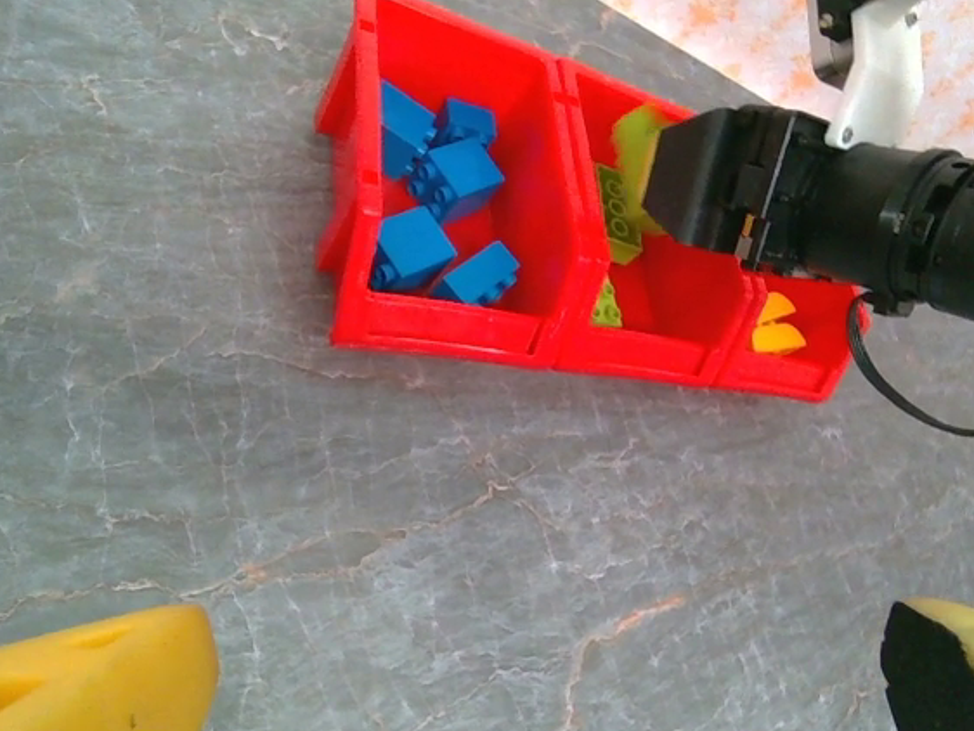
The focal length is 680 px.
How far does the camera sit from the green lego at (623, 234)?
46.0 centimetres.
Is the green lego at (623, 234) to the gripper's left or to its right?
Right.
